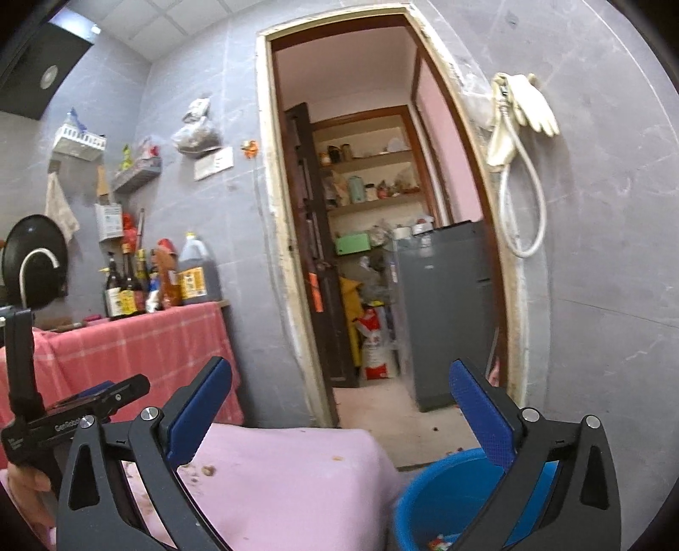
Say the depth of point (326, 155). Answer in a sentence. Seen from the camera, point (326, 155) lies at a depth of 2.02 metres.
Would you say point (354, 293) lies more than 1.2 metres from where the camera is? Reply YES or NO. YES
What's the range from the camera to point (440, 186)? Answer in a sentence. The picture puts point (440, 186) at a depth of 1.72 metres.
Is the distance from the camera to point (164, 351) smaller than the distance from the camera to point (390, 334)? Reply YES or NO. YES
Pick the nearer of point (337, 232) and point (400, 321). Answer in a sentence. For point (337, 232) versus point (400, 321), closer to the camera is point (400, 321).
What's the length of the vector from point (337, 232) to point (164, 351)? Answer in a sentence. As the crow flies, point (337, 232) to point (164, 351) is 1.71 metres.
